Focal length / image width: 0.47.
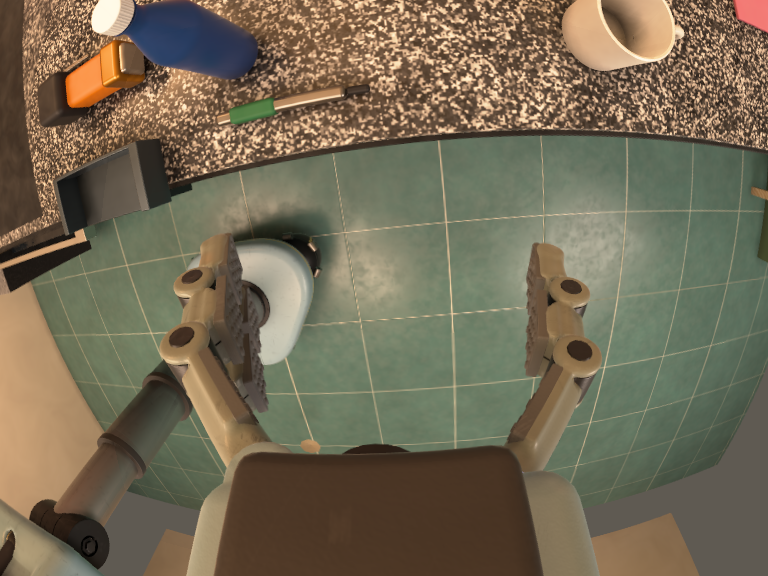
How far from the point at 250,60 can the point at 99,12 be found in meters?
0.207

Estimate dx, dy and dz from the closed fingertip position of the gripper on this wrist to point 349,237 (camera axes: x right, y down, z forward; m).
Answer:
(-0.132, -0.184, 1.221)

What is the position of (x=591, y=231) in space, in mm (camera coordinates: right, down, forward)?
(827, -225, 1276)

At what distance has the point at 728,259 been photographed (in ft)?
4.072

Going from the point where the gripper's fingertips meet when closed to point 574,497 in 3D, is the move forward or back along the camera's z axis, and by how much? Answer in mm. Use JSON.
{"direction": "back", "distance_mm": 99}

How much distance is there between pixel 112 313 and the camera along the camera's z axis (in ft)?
5.307

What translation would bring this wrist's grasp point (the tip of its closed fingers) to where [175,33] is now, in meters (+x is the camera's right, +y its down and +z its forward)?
(-0.169, -0.198, 0.063)

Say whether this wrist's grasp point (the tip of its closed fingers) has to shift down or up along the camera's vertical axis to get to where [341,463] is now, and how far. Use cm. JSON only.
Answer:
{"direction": "down", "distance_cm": 2.6}

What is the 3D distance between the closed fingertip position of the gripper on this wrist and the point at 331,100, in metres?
0.292

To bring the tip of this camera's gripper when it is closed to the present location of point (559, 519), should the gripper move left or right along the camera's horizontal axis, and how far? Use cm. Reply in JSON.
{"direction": "right", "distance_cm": 2.6}

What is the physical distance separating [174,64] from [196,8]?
2.14 inches

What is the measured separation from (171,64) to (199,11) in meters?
0.053

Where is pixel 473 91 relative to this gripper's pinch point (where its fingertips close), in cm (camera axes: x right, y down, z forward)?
(9.8, -20.9, 20.8)

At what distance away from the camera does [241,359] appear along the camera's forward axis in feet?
0.333

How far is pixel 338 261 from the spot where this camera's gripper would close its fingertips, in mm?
1279

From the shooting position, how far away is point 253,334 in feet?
0.443

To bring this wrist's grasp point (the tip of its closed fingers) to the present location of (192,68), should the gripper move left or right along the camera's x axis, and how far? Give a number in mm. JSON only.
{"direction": "left", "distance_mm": 184}

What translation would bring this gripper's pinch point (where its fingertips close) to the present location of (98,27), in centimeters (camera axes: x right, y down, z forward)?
(-20.1, -17.5, 0.6)

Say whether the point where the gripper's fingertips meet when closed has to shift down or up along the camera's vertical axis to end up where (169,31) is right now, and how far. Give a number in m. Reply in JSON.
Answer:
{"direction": "up", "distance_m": 0.197}

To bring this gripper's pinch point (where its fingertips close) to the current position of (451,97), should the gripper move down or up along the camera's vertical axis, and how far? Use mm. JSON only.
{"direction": "up", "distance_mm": 202}
